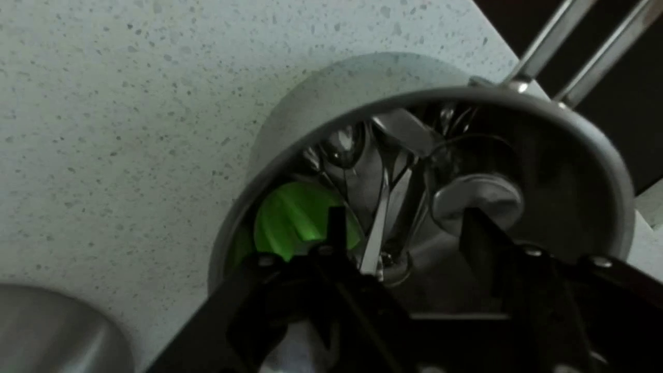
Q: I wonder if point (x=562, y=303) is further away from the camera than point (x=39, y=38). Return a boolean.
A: False
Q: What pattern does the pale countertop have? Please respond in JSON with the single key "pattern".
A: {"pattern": "speckled"}
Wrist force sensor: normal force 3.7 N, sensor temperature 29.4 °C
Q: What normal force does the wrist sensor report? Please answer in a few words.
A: 3.7 N
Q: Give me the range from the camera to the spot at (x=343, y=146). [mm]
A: 220
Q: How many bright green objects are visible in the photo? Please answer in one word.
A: One
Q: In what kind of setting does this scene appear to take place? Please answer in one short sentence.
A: The scene appears to take place at a kitchen counter.
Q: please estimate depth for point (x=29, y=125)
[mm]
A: 206
